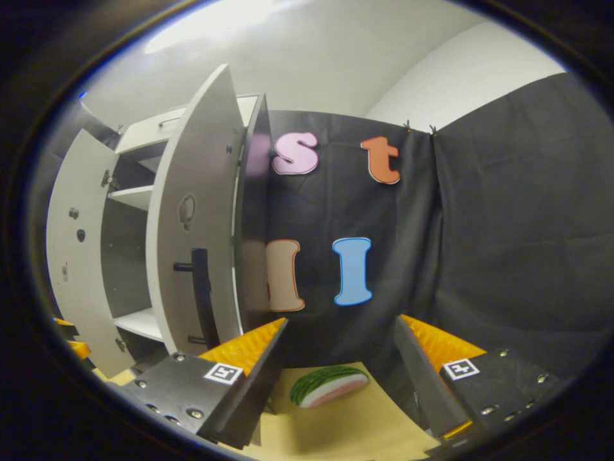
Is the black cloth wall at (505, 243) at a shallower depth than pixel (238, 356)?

No.

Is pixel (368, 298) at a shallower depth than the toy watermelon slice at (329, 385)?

No.

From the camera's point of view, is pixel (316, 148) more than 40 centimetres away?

Yes.

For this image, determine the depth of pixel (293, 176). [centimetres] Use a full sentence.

The distance between the lens and pixel (293, 176) is 79.7 centimetres.

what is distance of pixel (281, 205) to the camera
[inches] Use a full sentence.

Pixel (281, 205) sits 30.8 inches from the camera.

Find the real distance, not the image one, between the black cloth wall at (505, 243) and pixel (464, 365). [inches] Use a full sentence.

The black cloth wall at (505, 243) and pixel (464, 365) are 29.7 inches apart.

